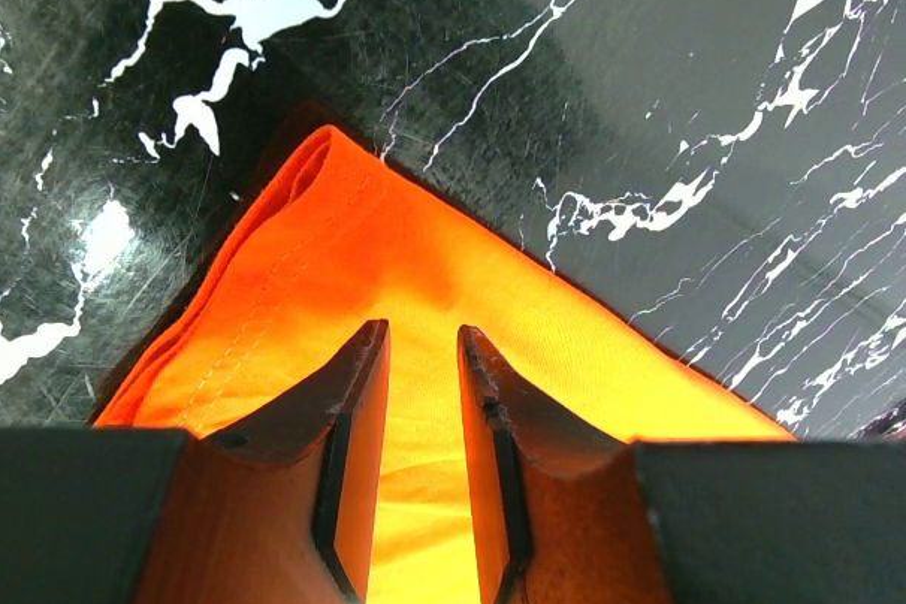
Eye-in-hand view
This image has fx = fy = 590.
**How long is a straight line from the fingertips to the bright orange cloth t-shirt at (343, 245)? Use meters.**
About 0.030 m straight-line.

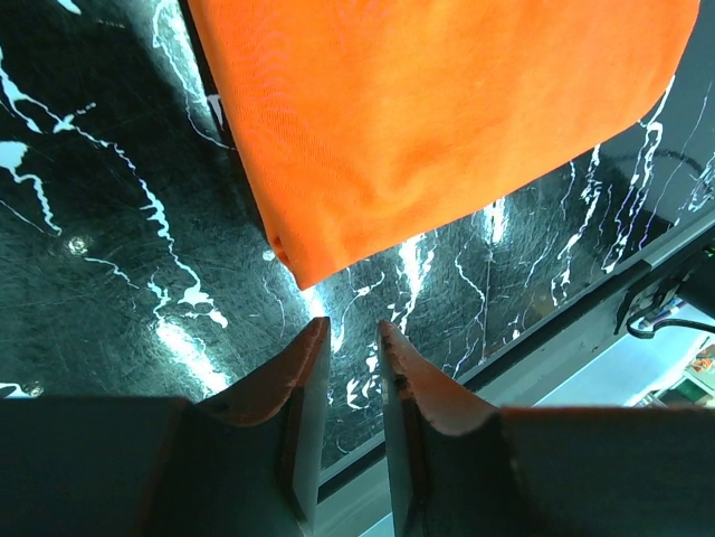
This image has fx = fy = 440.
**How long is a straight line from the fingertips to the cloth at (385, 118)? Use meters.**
About 0.069 m straight-line.

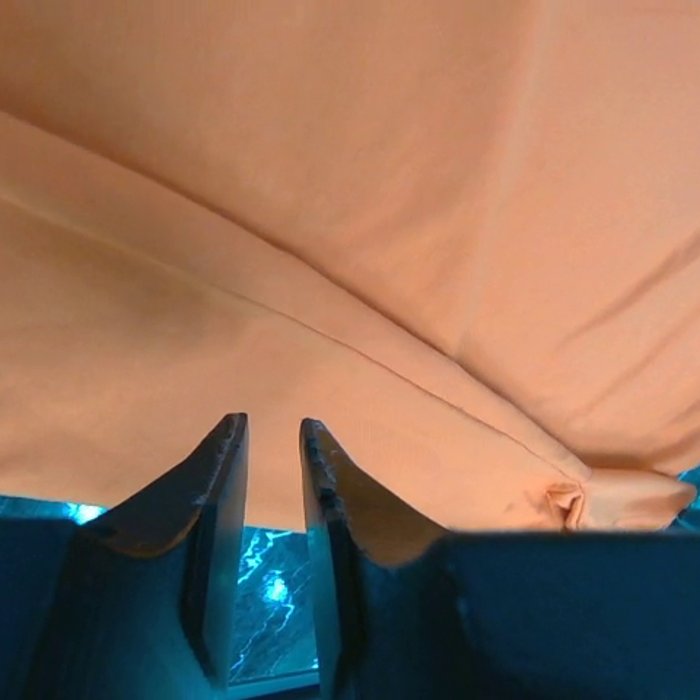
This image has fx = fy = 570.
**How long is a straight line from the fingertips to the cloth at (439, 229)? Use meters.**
About 0.089 m straight-line.

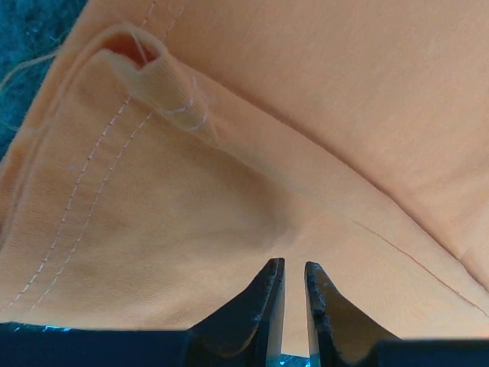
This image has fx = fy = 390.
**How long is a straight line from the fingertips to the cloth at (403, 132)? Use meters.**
About 0.067 m straight-line.

